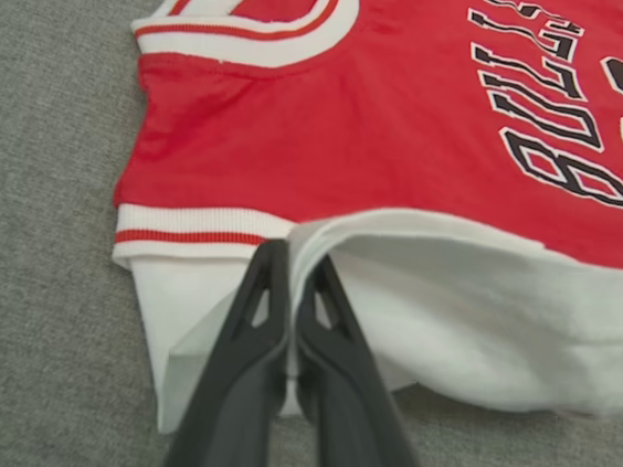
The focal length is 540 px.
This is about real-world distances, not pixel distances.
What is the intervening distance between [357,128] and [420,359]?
0.261 ft

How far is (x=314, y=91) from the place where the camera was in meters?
0.184

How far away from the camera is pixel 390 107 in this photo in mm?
192

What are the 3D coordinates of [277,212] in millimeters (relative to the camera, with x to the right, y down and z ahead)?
(-10, -6, 152)

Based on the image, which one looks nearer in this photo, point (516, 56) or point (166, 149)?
point (166, 149)

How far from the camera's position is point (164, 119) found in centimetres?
14.9

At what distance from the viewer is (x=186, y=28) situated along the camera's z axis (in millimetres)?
166

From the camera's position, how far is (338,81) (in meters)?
0.191

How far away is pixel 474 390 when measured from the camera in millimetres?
146

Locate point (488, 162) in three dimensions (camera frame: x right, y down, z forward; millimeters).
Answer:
(63, -25, 199)

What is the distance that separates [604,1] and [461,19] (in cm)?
13.4

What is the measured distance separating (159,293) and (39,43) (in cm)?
8.8

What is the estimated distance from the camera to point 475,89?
222 millimetres

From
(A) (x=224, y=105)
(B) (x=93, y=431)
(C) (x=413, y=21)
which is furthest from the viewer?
(C) (x=413, y=21)

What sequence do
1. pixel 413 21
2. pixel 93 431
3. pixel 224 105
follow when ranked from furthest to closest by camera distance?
1. pixel 413 21
2. pixel 224 105
3. pixel 93 431

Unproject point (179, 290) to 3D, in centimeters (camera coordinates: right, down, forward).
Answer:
(-3.3, 1.5, 13.5)

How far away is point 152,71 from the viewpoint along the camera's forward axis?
157 millimetres

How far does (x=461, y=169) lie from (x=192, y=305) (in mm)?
108

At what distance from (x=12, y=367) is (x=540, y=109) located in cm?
21.5

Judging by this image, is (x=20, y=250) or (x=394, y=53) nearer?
(x=20, y=250)

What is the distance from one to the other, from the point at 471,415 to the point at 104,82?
0.144 meters

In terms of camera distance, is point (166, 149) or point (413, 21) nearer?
point (166, 149)

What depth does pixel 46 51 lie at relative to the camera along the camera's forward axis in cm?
15.7
